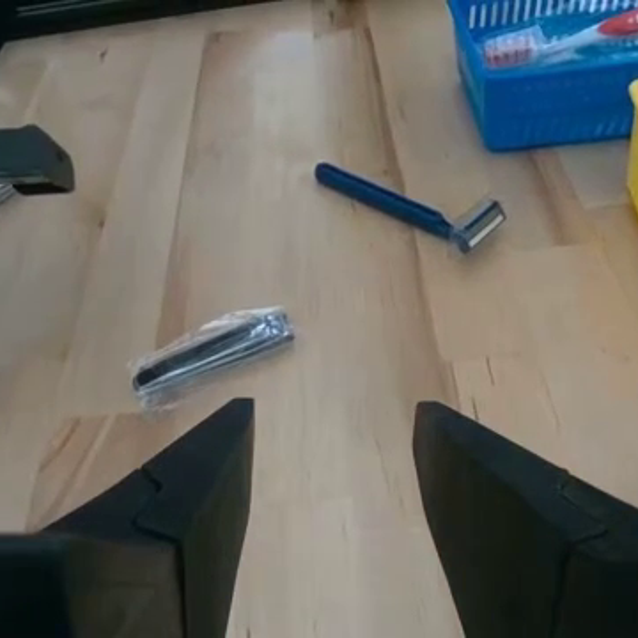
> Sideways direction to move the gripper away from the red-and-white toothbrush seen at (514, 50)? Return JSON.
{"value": "left"}
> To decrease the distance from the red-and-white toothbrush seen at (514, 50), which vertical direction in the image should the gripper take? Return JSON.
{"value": "up"}
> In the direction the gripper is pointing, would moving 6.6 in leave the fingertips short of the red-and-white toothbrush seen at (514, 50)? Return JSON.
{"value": true}
